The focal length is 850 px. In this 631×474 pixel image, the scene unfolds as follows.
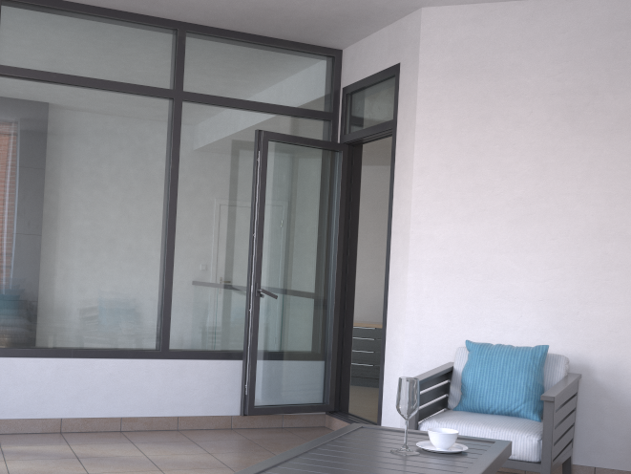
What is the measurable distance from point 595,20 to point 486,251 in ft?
4.98

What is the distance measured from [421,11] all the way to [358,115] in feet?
3.40

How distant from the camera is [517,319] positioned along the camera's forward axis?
16.9ft

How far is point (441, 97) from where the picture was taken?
17.8ft

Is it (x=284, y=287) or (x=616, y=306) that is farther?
(x=284, y=287)

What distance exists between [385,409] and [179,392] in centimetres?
148

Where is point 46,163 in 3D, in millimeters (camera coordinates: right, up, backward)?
(-1806, 487, -5725)

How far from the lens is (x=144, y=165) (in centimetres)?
599

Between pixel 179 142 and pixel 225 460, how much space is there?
229 cm

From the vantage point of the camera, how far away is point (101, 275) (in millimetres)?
5846

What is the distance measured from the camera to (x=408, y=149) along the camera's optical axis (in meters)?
5.55

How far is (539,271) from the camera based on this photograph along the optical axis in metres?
5.13

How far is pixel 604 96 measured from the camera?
16.6ft

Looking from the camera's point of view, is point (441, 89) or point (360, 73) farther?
point (360, 73)

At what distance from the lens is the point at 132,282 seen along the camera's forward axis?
5928mm

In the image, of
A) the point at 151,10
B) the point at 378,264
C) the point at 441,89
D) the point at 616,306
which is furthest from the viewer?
the point at 378,264

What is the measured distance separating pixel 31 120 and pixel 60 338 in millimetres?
1469

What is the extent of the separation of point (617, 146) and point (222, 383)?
312cm

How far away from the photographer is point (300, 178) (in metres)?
6.21

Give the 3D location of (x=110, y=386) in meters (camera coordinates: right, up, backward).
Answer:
(-1.41, -1.03, -5.79)

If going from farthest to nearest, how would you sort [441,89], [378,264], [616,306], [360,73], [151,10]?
[378,264], [360,73], [151,10], [441,89], [616,306]

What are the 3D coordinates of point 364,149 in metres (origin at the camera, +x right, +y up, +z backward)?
(0.54, 0.96, -9.44)

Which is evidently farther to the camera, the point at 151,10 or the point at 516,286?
the point at 151,10
